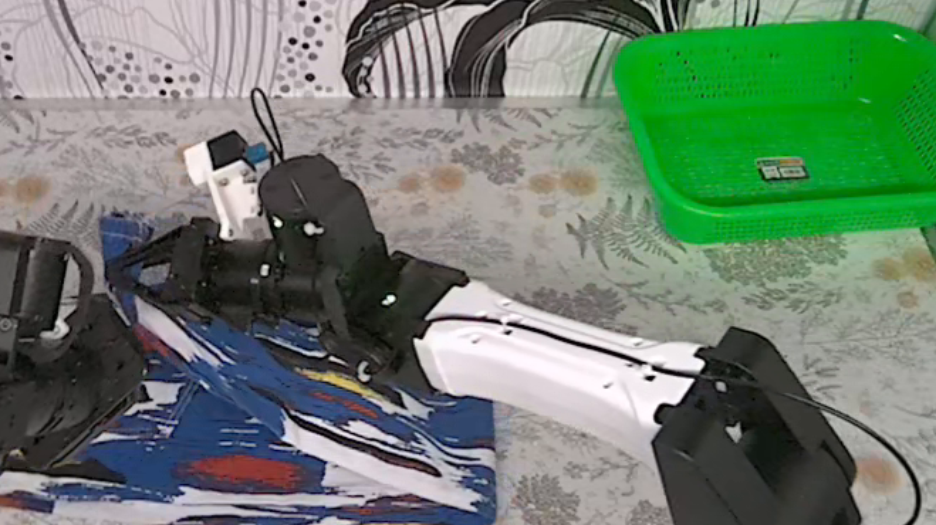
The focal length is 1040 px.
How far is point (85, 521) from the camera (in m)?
0.915
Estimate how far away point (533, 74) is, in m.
1.252
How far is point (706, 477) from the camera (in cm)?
51.8
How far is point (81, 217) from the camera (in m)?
1.133
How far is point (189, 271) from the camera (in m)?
0.734
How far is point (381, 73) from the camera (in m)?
1.244
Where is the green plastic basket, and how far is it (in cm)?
(733, 138), 119.4 cm
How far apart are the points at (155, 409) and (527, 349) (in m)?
0.462
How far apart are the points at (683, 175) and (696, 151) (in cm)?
4.0
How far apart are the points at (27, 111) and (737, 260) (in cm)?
82.5
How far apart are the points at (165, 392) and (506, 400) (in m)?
0.432
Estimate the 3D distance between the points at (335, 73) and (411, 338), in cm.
63.2
